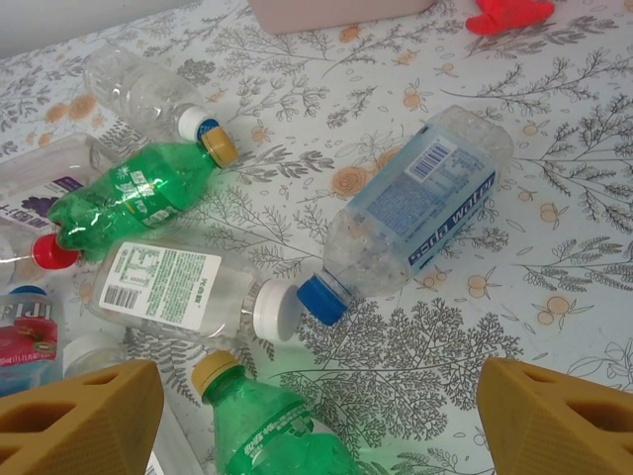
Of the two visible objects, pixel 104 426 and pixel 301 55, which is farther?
pixel 301 55

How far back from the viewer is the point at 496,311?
245 mm

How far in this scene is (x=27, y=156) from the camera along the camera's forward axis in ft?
1.111

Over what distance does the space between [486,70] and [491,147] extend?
120 millimetres

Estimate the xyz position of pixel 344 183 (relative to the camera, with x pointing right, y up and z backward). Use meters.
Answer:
(0.022, 0.042, -0.312)

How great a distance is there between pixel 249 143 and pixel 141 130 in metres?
0.103

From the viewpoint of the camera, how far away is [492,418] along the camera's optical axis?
8.8 cm

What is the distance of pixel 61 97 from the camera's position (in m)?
0.475

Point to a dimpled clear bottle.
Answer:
[415, 213]

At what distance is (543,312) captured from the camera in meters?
0.237

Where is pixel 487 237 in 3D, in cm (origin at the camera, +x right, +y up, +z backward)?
(11.5, 0.0, -26.4)

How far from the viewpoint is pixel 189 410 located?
0.279m

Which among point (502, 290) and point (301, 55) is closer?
point (502, 290)

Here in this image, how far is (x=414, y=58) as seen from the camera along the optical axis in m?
0.339

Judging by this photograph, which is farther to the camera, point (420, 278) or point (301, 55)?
point (301, 55)

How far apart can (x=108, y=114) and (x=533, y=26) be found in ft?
1.416

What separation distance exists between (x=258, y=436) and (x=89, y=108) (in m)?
0.428

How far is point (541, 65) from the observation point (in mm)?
300
